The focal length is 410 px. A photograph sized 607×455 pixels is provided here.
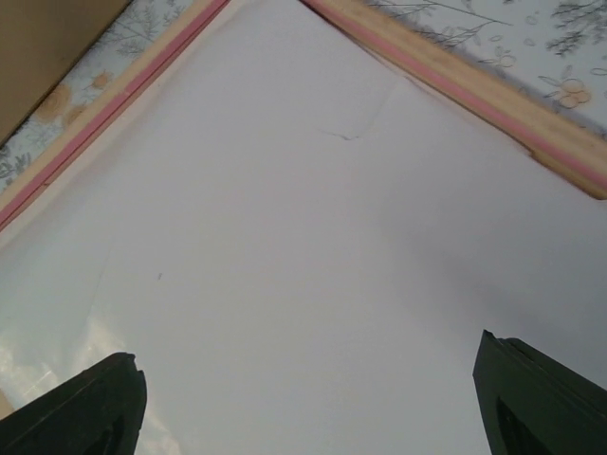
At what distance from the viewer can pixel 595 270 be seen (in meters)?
0.183

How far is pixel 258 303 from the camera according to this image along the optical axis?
23.0cm

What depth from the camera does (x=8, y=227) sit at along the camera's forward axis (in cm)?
31.7

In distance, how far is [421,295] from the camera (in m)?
0.203

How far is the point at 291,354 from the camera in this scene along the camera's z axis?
214 millimetres

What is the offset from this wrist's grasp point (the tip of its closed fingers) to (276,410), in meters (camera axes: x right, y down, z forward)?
(-0.015, 0.059, 0.112)

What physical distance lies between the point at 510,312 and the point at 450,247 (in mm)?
40

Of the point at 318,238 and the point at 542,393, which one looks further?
the point at 318,238

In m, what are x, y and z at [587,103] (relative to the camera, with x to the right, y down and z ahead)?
(0.145, -0.063, 0.208)

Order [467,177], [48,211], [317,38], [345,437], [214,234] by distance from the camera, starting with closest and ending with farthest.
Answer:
[345,437]
[467,177]
[214,234]
[317,38]
[48,211]

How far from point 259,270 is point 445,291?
102mm

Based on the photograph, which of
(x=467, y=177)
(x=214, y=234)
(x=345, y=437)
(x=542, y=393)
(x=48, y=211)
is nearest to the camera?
(x=542, y=393)

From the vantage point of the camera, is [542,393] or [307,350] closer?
[542,393]

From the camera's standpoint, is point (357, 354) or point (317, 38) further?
point (317, 38)

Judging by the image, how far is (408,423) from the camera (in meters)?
0.186

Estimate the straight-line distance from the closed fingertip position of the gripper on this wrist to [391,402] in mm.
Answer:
115

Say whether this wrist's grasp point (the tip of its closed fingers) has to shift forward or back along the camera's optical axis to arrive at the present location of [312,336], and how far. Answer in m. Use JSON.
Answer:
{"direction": "forward", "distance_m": 0.119}

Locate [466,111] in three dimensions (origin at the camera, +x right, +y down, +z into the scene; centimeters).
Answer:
(9.1, -6.5, 22.7)

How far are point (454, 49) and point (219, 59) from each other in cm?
16.6

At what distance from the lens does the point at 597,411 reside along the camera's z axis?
0.200ft

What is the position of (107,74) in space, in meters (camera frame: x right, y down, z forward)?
(-0.167, -0.130, 0.343)

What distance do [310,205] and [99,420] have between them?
17.6 cm

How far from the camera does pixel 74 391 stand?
2.79 inches

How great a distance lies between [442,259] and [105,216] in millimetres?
229

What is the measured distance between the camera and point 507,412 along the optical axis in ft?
0.284

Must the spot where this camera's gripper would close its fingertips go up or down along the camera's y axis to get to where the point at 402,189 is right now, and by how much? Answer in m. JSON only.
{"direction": "up", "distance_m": 0.056}

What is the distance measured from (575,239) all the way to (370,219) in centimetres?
9.7
